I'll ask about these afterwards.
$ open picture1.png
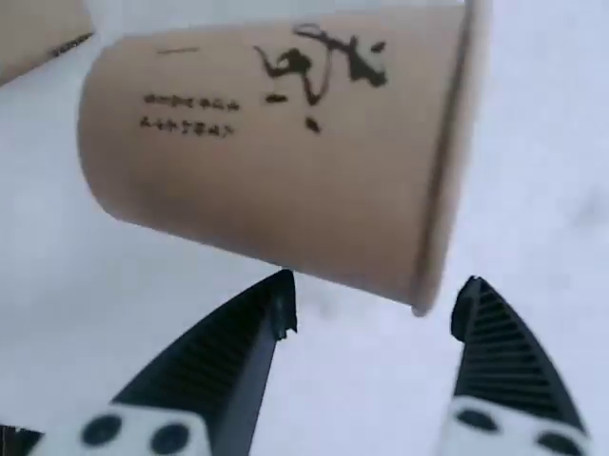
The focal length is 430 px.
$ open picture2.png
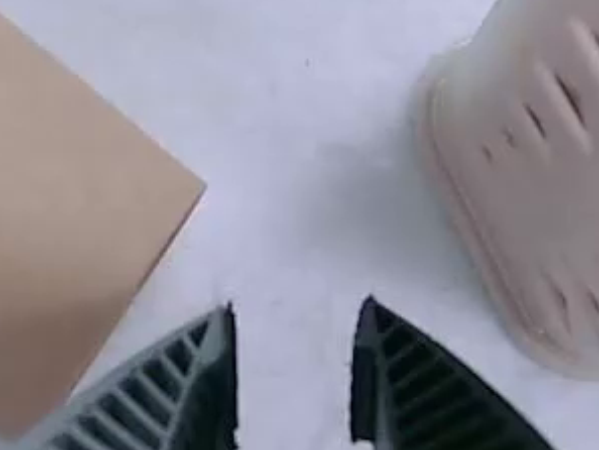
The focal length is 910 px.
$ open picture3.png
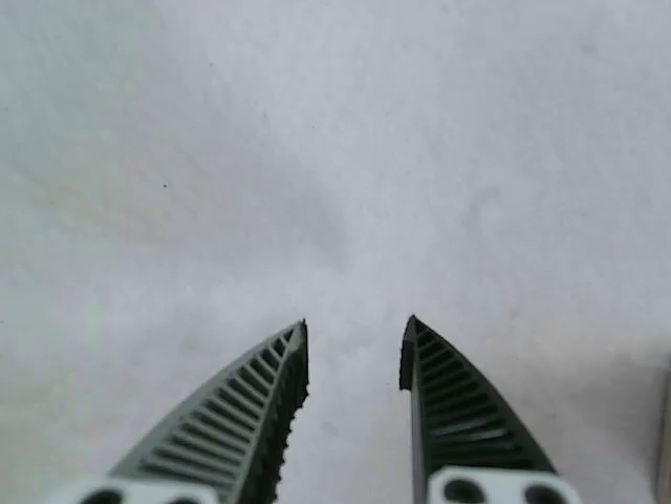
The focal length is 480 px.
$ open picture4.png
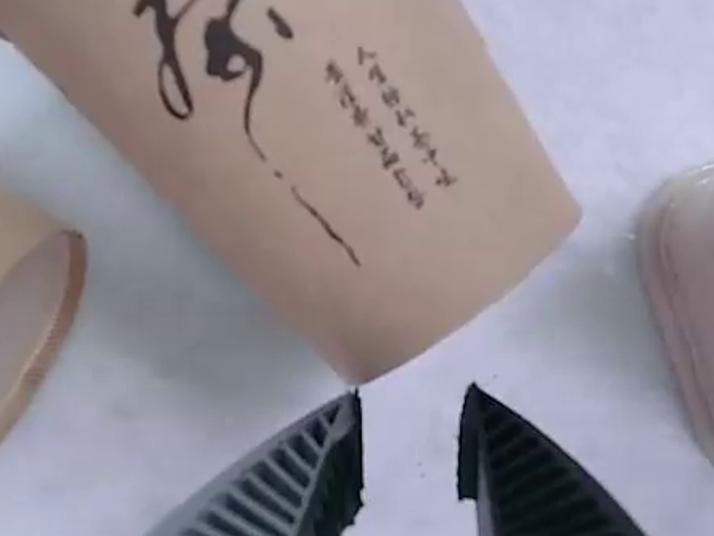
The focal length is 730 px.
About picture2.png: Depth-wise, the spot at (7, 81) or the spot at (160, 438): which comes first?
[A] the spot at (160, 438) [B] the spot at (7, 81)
[A] the spot at (160, 438)
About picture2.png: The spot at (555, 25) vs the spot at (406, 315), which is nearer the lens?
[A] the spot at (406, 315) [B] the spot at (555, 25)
[B] the spot at (555, 25)
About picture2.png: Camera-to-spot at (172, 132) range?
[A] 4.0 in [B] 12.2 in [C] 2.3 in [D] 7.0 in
[D] 7.0 in
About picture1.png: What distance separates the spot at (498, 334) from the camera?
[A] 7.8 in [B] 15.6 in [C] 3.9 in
[C] 3.9 in
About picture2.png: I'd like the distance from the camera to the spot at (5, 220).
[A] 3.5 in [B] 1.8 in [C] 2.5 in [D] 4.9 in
[D] 4.9 in
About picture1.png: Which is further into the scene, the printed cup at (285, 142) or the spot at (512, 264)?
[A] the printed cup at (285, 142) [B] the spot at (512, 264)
[B] the spot at (512, 264)
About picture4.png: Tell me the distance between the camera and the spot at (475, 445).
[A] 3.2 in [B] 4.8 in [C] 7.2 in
[B] 4.8 in
